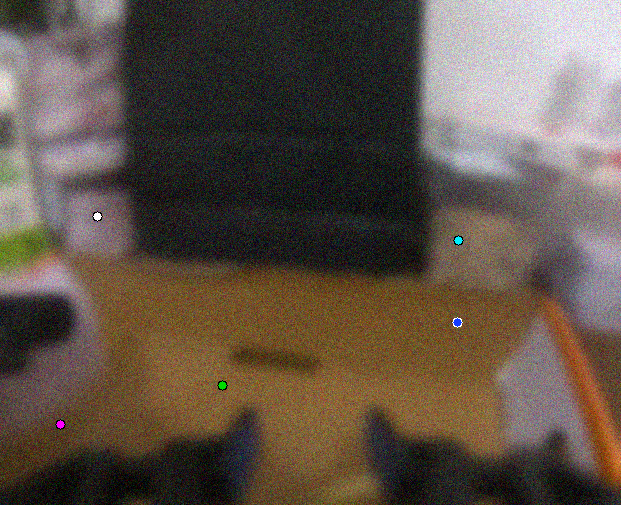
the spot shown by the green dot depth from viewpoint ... 26.7 cm
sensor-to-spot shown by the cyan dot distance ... 35.7 cm
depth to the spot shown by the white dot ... 41.4 cm
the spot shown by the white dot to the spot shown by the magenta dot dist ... 23.7 cm
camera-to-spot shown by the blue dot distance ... 24.8 cm
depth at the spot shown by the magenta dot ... 23.3 cm
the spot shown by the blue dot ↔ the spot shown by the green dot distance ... 14.7 cm
